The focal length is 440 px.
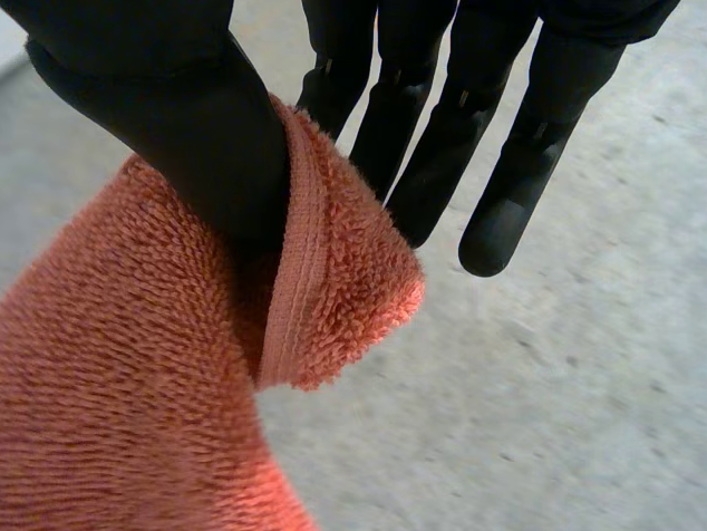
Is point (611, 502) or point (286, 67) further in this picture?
point (286, 67)

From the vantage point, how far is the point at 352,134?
67.9cm

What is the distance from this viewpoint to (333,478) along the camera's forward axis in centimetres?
56.5

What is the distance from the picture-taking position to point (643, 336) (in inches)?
23.01

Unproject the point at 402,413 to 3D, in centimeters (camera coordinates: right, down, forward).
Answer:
(6.4, 19.4, 57.9)

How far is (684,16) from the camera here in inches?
27.51

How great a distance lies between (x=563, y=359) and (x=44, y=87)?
0.929 m

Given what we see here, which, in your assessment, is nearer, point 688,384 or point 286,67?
point 688,384

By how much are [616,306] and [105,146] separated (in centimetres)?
80.5

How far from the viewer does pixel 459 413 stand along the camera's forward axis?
0.575m

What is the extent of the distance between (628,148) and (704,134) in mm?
114

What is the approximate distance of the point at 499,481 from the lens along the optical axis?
552 millimetres

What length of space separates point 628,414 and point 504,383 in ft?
0.520

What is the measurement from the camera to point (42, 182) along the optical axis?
0.693 metres

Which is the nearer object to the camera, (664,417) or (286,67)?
(664,417)

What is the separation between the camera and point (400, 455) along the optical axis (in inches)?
22.30

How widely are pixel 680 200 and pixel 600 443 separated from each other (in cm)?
36.2

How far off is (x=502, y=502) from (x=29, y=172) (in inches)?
33.55

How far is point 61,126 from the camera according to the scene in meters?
0.716

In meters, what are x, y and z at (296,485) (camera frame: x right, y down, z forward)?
(-0.074, 0.284, 0.565)

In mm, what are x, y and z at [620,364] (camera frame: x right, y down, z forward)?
(352, 130, 578)
